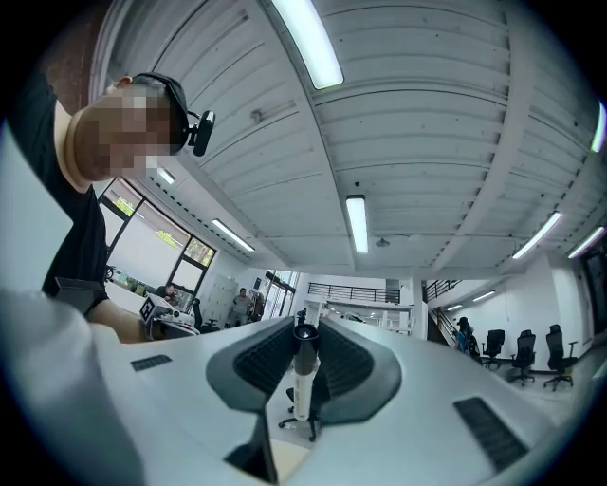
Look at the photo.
estimated depth of the point at [191, 245]: 3.50 m.
the point at [261, 217] ↔ the point at [189, 243] distance: 2.65 m.
point-to-point distance the point at [377, 139]–the point at [188, 225]: 4.54 m.
